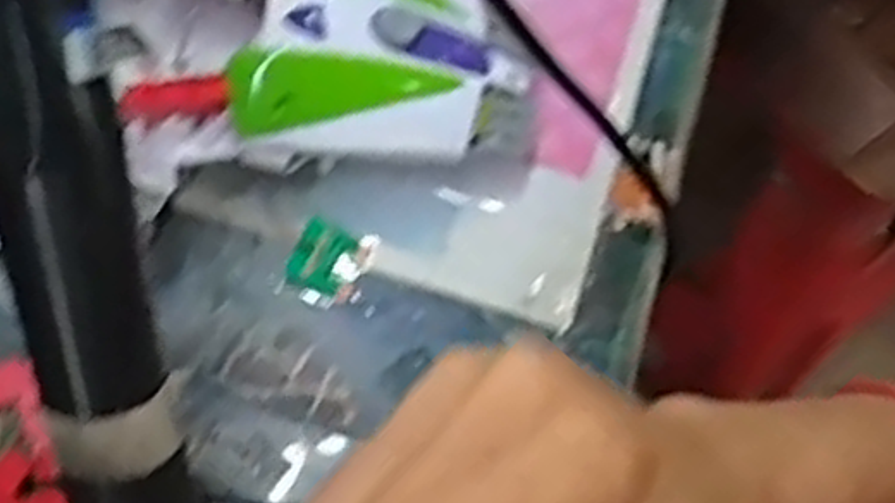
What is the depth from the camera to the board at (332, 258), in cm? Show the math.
Edges: (294, 240), (364, 275)
True size across the line of sight ~ 2.8 cm
Apparent size = sqrt((364 - 294)**2 + (275 - 240)**2) = 78 px
Focal length ~ 1210 px
Depth = focal length * true size / apparent size = 1210 * 2.8 / 78 = 43.4 cm
